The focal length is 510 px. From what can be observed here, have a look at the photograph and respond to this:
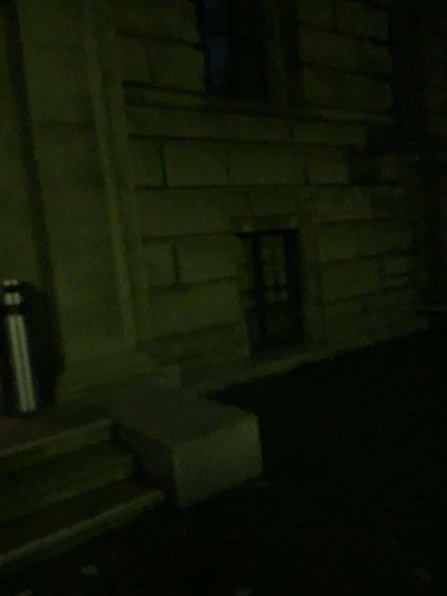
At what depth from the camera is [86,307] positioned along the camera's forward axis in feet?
14.4

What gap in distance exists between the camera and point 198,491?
312 cm

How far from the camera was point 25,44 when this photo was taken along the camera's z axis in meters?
4.14

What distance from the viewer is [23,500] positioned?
9.70ft

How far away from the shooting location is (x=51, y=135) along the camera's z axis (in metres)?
4.22

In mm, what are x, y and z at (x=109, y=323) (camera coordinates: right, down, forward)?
(-1028, 293, 4598)

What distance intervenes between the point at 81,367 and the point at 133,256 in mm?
1242

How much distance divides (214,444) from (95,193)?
2.46m

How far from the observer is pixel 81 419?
365 centimetres

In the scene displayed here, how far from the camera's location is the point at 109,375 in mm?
4520

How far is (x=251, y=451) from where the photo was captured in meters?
3.38

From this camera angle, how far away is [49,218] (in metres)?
4.21

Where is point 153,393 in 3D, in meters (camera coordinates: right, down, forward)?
(-0.55, 0.81, 4.03)

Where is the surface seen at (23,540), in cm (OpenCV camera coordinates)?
(-108, 134, 273)
